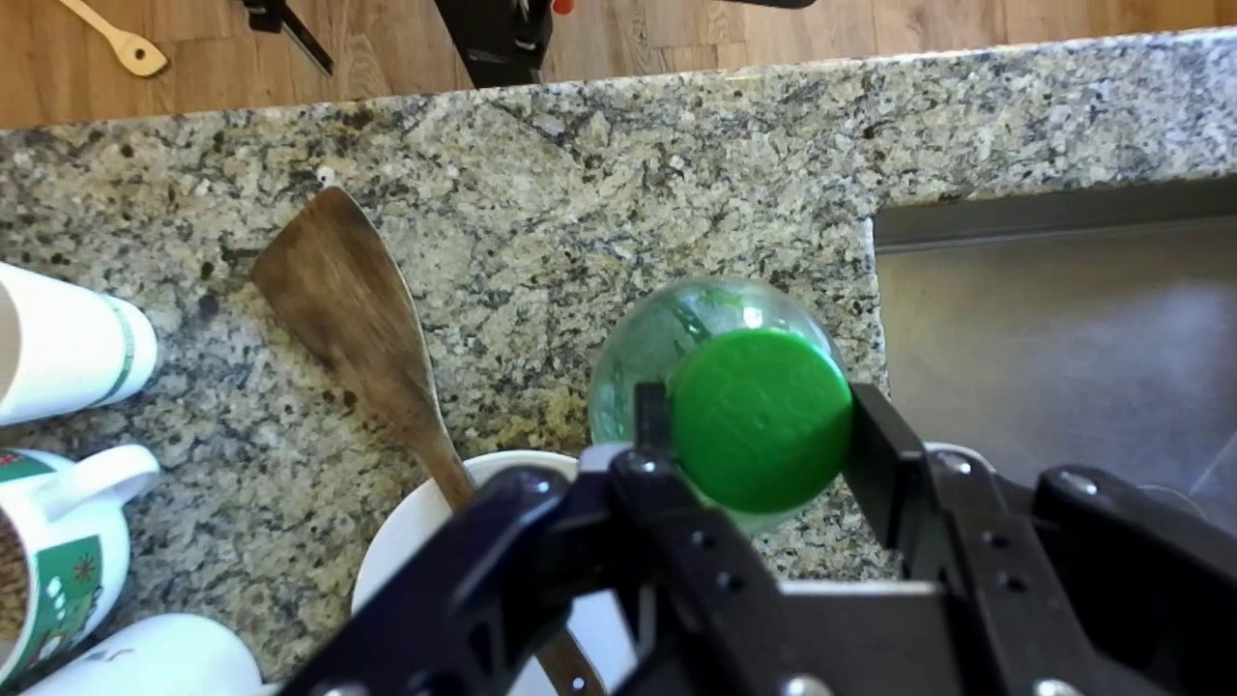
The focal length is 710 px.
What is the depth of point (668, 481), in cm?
12.0
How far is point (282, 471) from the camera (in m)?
0.408
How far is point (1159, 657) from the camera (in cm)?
10.6
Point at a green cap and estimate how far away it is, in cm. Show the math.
Pixel: (758, 385)
Opposite edges: (761, 329), (761, 512)
Apparent size = 512 - 329 = 183 px
Physical size ~ 4.2 cm
Distance = focal length * physical size / apparent size = 710 * 4.2 / 183 = 16.3 cm
